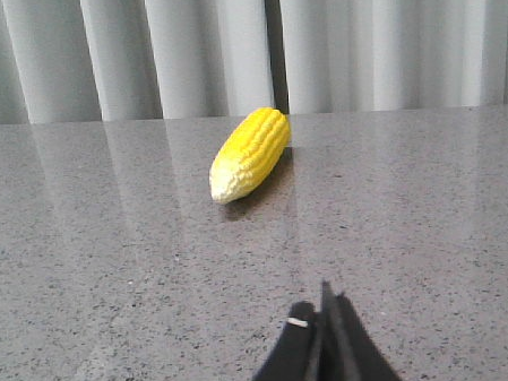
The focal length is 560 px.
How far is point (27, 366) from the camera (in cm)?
27.4
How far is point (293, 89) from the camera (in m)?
0.741
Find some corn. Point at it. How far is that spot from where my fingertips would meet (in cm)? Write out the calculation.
Where the fingertips would meet: at (327, 343), depth ≈ 11.7 cm
Corn: at (250, 153), depth ≈ 45.4 cm
Ahead = object depth - fingertip depth = 45.4 - 11.7 = 33.7 cm
Right of the fingertips ≈ -5.4 cm
Down from the fingertips ≈ -6.2 cm
Straight-line distance = √(ahead² + right² + down²) = √(33.7² + (-5.4)² + (-6.2)²) = 34.7 cm
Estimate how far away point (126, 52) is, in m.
0.747
